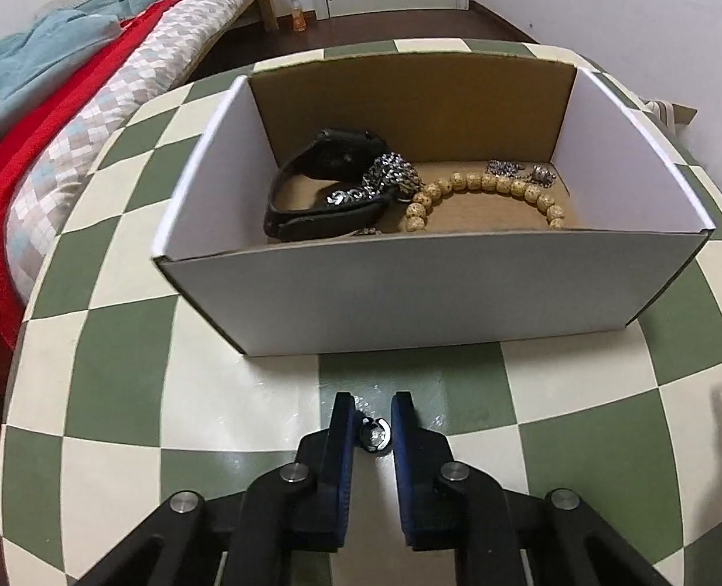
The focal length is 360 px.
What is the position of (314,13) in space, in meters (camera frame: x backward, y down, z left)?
(-1.678, -1.695, 0.289)

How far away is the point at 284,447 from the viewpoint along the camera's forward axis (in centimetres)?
12.9

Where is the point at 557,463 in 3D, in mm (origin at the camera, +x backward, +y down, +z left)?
(-112, 65, -75)

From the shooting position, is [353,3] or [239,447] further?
[353,3]

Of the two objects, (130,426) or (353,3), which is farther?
(353,3)

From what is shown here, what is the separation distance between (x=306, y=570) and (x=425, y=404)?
80 millimetres

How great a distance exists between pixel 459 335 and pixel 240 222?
4.02 inches

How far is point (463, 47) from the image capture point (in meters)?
0.30

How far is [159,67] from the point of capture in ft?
1.49

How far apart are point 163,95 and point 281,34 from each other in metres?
1.82

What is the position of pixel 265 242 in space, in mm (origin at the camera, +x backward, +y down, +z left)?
(-173, -25, 47)

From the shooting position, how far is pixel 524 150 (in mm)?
189

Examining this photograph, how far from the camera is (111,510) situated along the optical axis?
0.12 m

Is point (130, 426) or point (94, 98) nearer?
point (130, 426)

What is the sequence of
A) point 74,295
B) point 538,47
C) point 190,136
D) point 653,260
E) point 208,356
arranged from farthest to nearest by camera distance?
point 538,47 → point 190,136 → point 74,295 → point 208,356 → point 653,260

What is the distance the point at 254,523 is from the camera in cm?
5.4

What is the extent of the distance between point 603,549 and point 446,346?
105mm

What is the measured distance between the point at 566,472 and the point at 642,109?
348 millimetres

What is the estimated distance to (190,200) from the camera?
106mm

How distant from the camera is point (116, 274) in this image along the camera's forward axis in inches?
7.40

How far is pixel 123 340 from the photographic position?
16.3cm

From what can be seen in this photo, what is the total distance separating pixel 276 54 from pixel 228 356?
5.899ft

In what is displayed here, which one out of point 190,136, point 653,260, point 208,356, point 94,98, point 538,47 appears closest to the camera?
point 653,260
